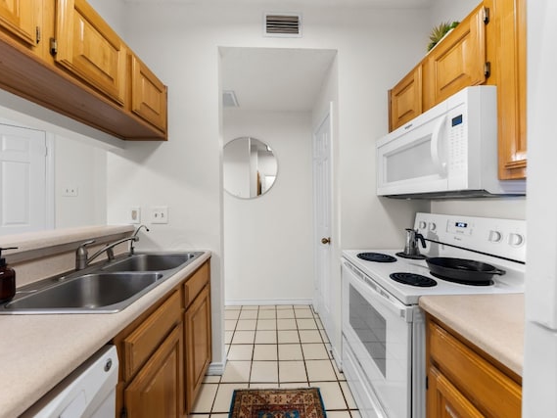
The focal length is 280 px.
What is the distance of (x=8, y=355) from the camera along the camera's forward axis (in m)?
0.59

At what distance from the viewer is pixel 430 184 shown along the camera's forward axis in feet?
4.56

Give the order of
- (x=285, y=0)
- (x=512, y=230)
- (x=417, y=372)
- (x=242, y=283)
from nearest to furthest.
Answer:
(x=417, y=372) < (x=512, y=230) < (x=285, y=0) < (x=242, y=283)

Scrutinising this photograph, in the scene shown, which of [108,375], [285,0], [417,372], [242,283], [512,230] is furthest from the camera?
[242,283]

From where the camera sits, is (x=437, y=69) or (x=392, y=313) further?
(x=437, y=69)

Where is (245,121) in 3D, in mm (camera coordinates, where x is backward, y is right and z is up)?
(-3223, -394, 1022)

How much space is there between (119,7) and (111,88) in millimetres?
1043

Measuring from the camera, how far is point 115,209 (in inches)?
75.9

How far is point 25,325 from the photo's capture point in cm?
74

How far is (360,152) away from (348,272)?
87cm

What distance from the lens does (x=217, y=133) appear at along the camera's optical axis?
1962 mm

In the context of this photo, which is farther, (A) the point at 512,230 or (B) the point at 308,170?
(B) the point at 308,170

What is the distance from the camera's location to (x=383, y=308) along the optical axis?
1.25 meters

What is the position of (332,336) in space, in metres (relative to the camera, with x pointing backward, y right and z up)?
(-2.24, 0.43, -1.03)

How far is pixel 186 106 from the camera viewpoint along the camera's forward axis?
1953 millimetres

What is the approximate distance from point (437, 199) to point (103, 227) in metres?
2.23

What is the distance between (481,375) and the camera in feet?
2.53

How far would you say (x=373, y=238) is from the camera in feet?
6.63

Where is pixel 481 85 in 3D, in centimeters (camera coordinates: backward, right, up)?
(-118, 86, 52)

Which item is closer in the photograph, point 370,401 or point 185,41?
point 370,401

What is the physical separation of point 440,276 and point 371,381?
0.63m

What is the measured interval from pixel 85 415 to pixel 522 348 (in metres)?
1.03

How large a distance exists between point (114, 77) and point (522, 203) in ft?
6.66
